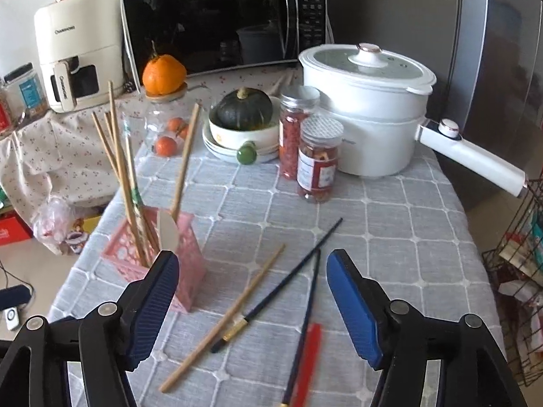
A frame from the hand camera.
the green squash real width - 4.1 inches.
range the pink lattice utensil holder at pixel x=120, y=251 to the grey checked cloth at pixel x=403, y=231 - 14.3 inches.
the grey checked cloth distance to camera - 13.5 inches.
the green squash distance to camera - 17.7 inches.
